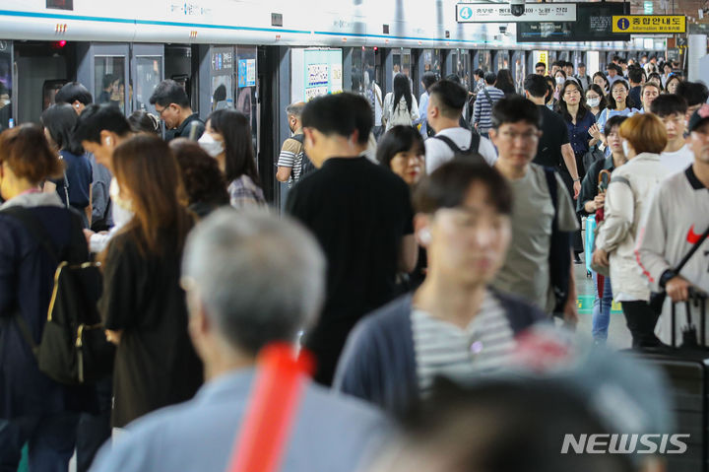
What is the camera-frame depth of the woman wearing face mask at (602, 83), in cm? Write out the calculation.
Opposite edges: (592, 74), (608, 90)
Actual size parallel to the image plane ≈ 35.3 cm
Apparent size = sqrt((608 - 592)^2 + (90 - 74)^2) = 23 px
Focal length ≈ 2170 px
Depth = focal length * actual size / apparent size = 2170 * 35.3 / 23 = 3330.5 cm
